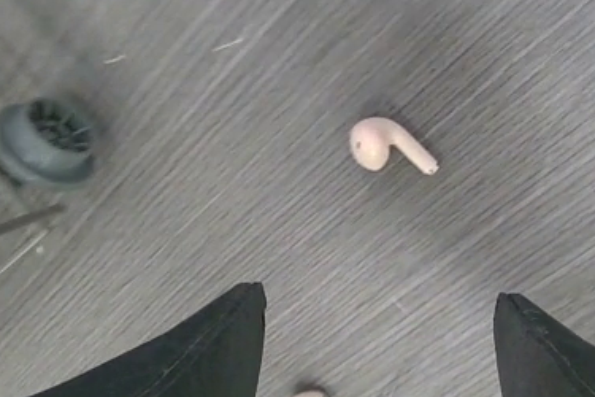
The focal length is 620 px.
[request] How much farther forward along the gripper's axis is the white earbud located at [373, 134] than the fingertips, in m? Use a full sentence.
[reply] The along-axis distance from the fingertips to the white earbud located at [373, 134] works out to 0.076 meters.
[request] Need the left-right offset of the white earbud located at [373, 134] wrt the fingertips. Answer in m. Use a full sentence.
[reply] Lining my fingers up with the white earbud located at [373, 134] takes a sideways move of 0.002 meters left.
